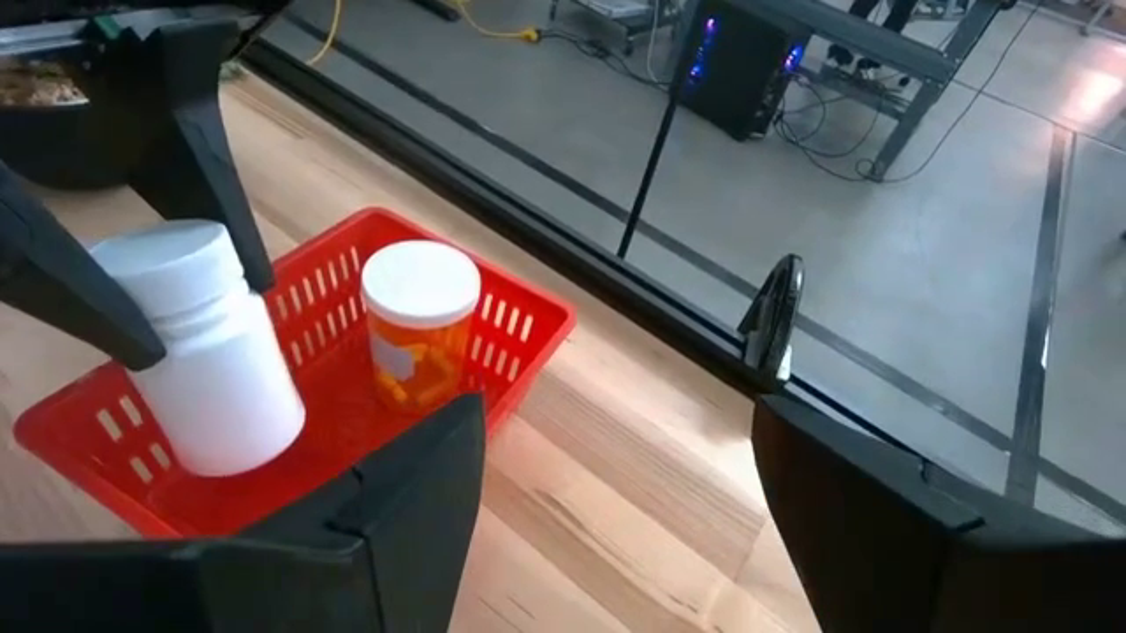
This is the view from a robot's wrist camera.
Horizontally speaking, is the round white cap @ (419, 275) between the white bottle @ (217, 389) and the left edge of the image?
no

If a loop walks image rows from top to bottom, which of the white bottle @ (217, 389) or the round white cap @ (419, 275) does it hit first?
the round white cap

Someone behind the camera has a finger on the white bottle @ (217, 389). Should I tell them to slide it left or right to reach the round white cap @ (419, 275)?
right

